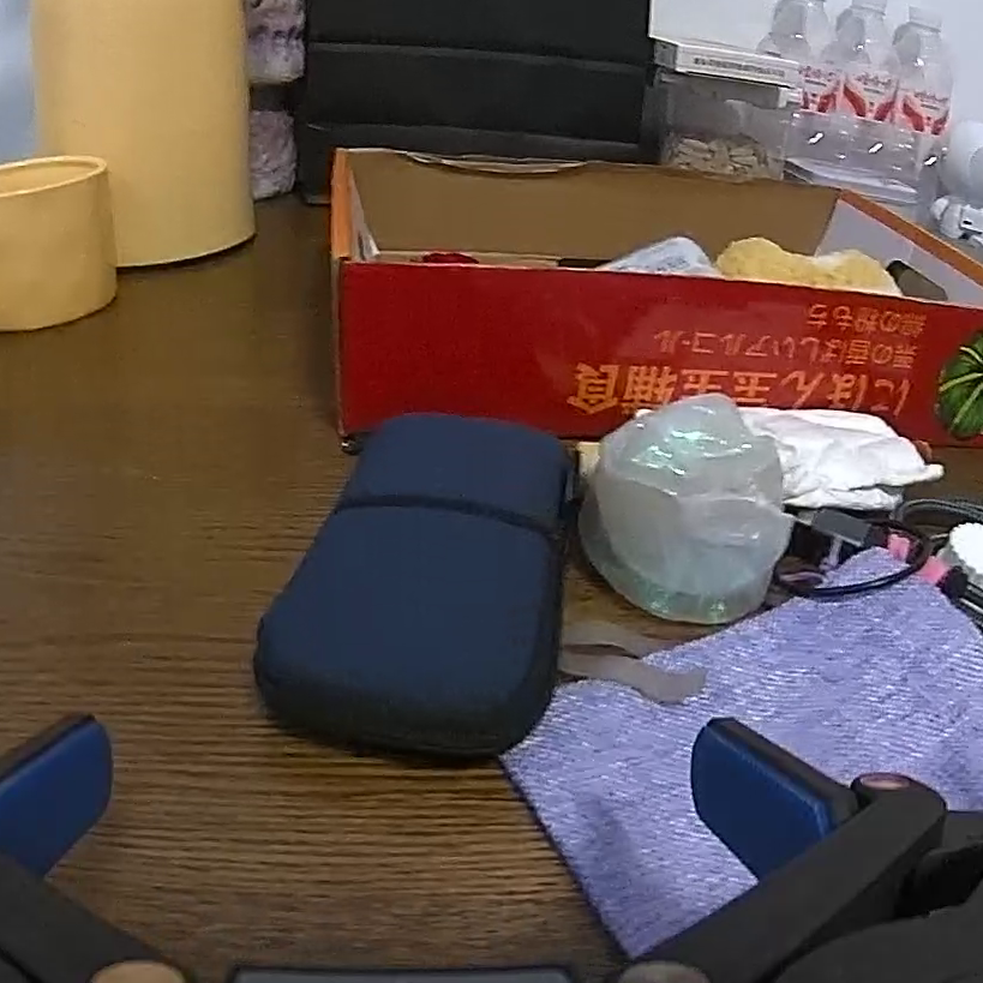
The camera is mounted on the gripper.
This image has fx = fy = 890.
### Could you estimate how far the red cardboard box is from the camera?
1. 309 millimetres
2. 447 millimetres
1.

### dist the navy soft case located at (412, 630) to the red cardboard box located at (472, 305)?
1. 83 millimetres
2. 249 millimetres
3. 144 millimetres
3.

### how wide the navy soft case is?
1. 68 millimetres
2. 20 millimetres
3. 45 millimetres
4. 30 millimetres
1.

